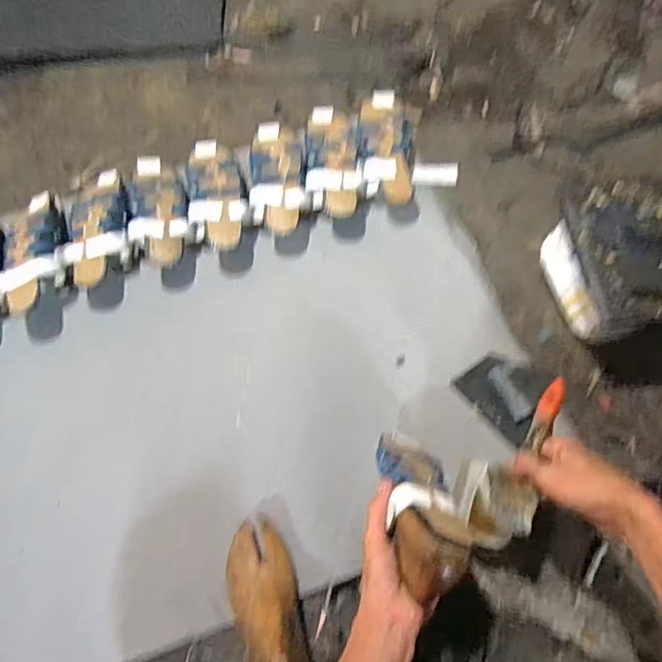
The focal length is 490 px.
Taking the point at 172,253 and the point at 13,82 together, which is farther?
the point at 13,82

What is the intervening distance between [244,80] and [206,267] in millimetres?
453

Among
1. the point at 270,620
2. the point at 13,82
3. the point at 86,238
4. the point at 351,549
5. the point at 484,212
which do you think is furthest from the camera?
the point at 13,82

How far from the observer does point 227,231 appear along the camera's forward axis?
806 millimetres

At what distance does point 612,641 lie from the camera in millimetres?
622

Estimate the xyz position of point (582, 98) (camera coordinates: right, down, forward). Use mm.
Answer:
(495, -459, 983)

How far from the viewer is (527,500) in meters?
0.559

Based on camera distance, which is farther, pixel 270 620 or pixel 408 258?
pixel 408 258

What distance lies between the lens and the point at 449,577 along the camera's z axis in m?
0.470

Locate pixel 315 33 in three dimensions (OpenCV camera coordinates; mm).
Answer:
(-34, -647, 1069)

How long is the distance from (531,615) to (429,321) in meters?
0.416

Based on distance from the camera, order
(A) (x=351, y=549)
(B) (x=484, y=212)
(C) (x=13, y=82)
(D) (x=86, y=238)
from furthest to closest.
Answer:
(C) (x=13, y=82) → (B) (x=484, y=212) → (D) (x=86, y=238) → (A) (x=351, y=549)

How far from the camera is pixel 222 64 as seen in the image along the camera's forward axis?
1036mm

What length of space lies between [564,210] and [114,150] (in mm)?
807

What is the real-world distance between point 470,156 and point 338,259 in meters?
0.339

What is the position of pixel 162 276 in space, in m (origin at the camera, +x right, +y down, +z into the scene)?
(-0.280, -0.090, 0.811)

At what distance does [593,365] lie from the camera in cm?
76.5

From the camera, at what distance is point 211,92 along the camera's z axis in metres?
1.001

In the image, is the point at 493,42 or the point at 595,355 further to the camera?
the point at 493,42

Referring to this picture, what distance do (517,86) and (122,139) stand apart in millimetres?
800

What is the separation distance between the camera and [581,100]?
98.1 cm

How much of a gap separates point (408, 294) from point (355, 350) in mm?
132

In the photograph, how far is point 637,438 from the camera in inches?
28.43
